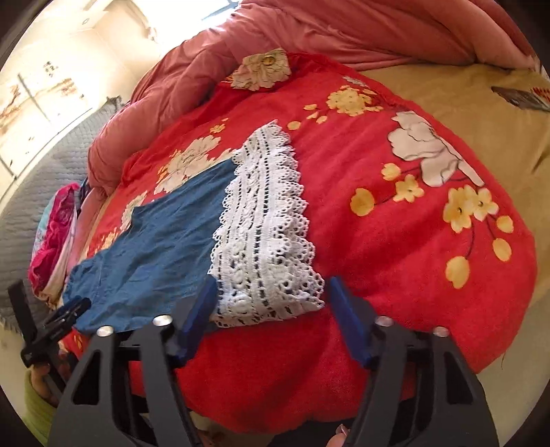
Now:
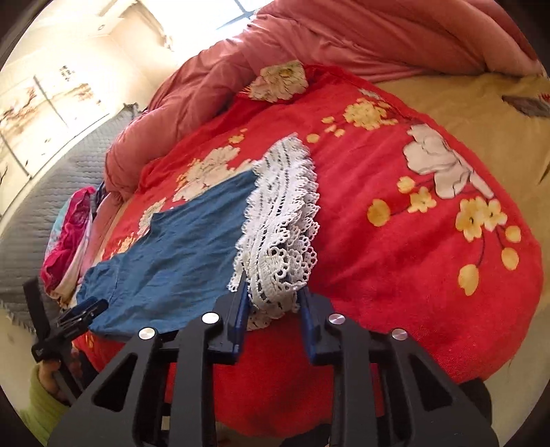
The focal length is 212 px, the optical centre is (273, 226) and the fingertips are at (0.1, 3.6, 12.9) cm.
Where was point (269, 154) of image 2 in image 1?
[248, 142]
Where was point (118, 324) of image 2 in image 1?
[102, 321]
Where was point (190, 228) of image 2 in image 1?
[171, 220]
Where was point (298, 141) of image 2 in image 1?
[278, 128]
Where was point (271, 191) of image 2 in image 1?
[250, 180]
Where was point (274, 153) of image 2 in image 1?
[253, 141]
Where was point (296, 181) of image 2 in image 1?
[276, 169]
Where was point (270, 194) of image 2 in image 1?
[249, 183]
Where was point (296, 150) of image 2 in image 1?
[276, 137]
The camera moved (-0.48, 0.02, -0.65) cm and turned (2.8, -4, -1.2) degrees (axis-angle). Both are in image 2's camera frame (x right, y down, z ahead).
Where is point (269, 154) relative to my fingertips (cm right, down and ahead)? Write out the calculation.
Match in image 1: (248, 142)
Lens distortion: small
Without the rotation = (248, 142) rotated by (-2.8, 4, 1.2) degrees = (265, 154)
Shift in x = 265 - 269 = -4 px, too small to triangulate
Estimated depth ≈ 23.7 cm
Right of the camera ≈ -0.4 cm
Down from the camera ≈ -8.3 cm
Offset = (right, down, depth) - fingertips = (-0.4, -8.3, 23.7) - (0.1, 3.6, 12.9) = (-0.5, -11.9, 10.8) cm
Would the fingertips close on that exact spot? no
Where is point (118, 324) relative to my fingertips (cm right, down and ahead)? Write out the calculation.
Match in image 1: (102, 321)
Lens distortion: too large to triangulate
Estimated depth ≈ 18.8 cm
Right of the camera ≈ -19.1 cm
Down from the camera ≈ 12.1 cm
Offset = (right, down, depth) - fingertips = (-19.1, 12.1, 18.8) - (0.1, 3.6, 12.9) = (-19.2, 8.5, 5.9) cm
Would the fingertips close on that exact spot? no
